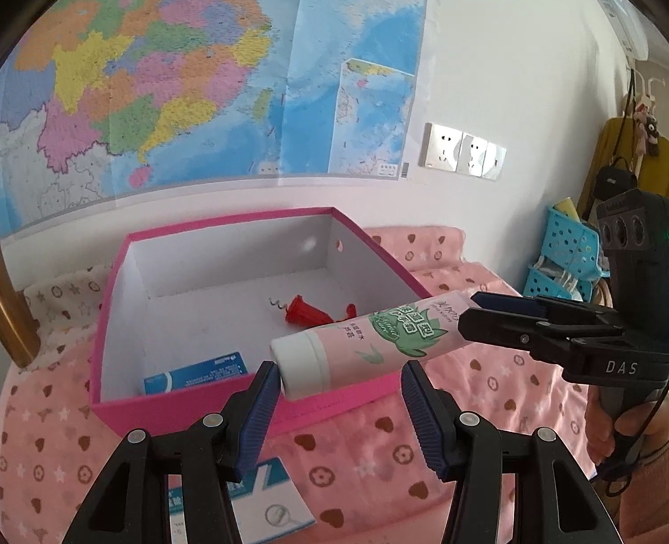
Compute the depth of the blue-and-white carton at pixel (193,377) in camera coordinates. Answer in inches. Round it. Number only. 9
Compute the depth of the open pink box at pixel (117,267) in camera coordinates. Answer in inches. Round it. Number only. 9
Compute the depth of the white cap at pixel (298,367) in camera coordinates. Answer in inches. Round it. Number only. 5
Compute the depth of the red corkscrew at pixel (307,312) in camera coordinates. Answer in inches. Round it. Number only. 12
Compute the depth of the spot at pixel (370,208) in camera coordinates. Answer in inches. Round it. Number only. 18
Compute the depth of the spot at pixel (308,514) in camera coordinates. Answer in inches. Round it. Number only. 6
